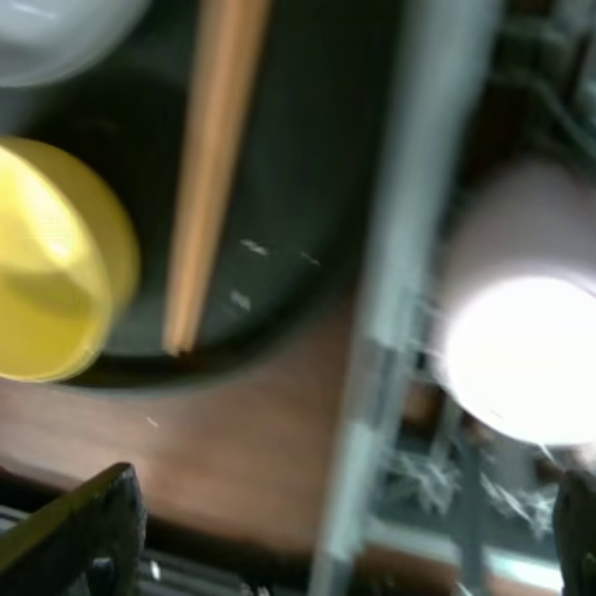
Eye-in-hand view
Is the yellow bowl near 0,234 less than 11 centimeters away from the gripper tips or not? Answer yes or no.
no

